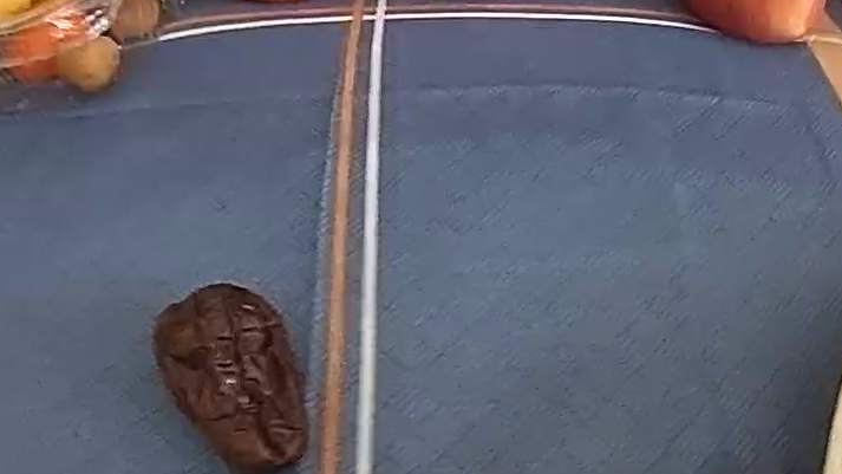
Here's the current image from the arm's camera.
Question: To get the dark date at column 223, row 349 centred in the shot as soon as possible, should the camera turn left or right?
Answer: Left.

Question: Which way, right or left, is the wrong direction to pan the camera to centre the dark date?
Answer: Right.

